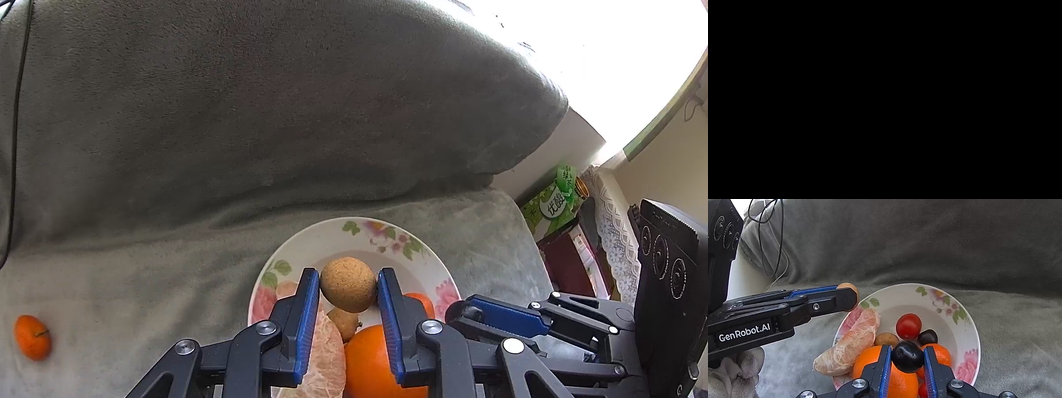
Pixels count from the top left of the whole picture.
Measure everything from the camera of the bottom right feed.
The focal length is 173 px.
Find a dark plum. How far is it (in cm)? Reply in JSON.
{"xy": [908, 356], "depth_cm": 11.2}
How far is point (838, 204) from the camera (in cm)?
18.6
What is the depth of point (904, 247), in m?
0.228
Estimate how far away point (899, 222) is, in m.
0.195
